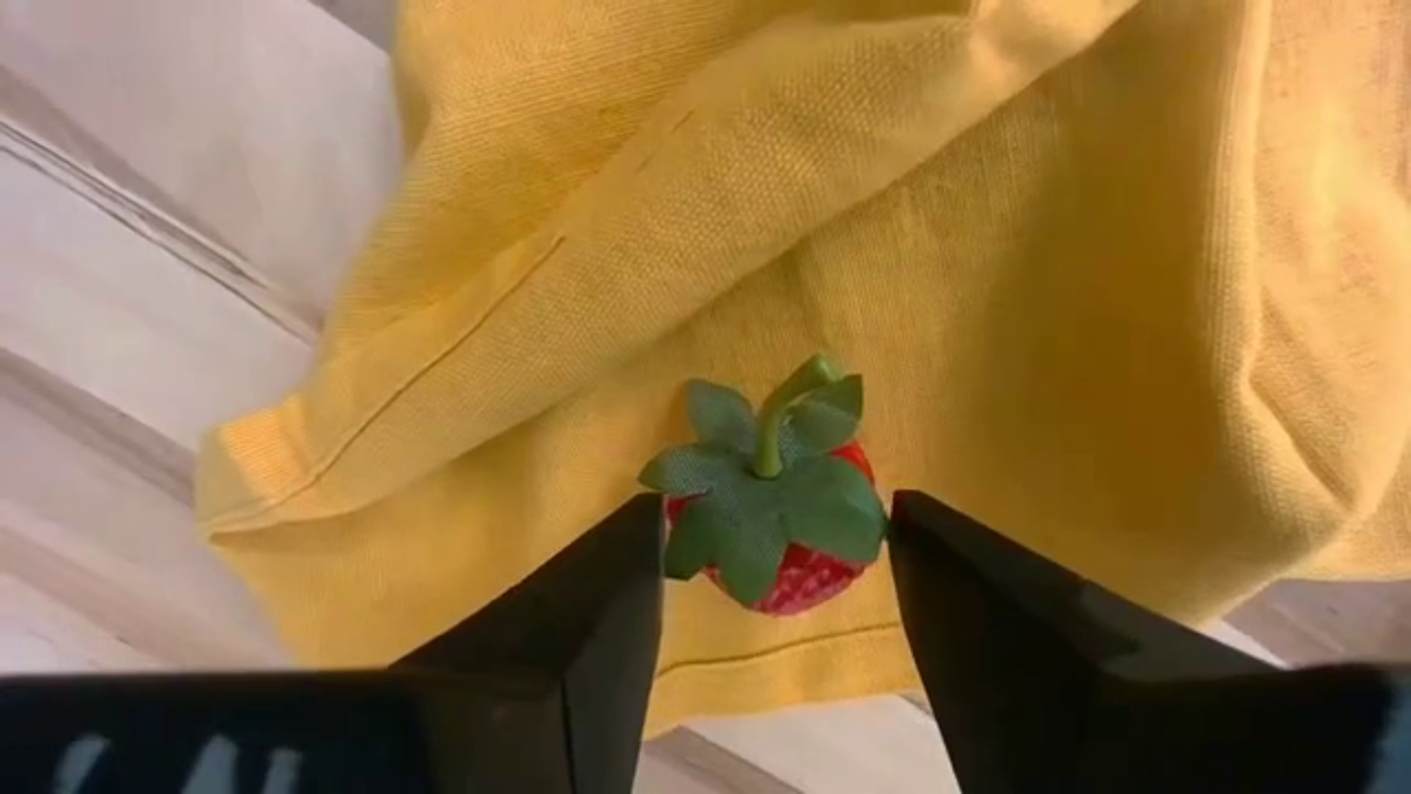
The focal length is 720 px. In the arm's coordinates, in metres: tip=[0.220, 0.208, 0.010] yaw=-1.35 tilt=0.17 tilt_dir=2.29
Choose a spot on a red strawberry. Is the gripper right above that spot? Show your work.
Red strawberry: at (777, 530)
Where the gripper would land: (786, 520)
Gap right in the image ≈ -0.001 m
Gap up in the image ≈ -0.002 m
Image right, in the arm's axes = (cos(yaw), sin(yaw)) = (cos(-1.35), sin(-1.35)) = (0.219, -0.976)
Image up, in the arm's axes = (-sin(yaw), cos(yaw)) = (0.976, 0.219)
Move = gap right × image right + gap up × image up = -0.001 × (0.219, -0.976) + (-0.002) × (0.976, 0.219) = (-0.002, 0.001) m
New position = tip + move = (0.220, 0.208) + (-0.002, 0.001) = (0.218, 0.209) m
Distance to move = √((-0.002)² + 0.001²) = 0.002 m
Lined up (within 0.02 m)? 0.002 < 0.02, so yes
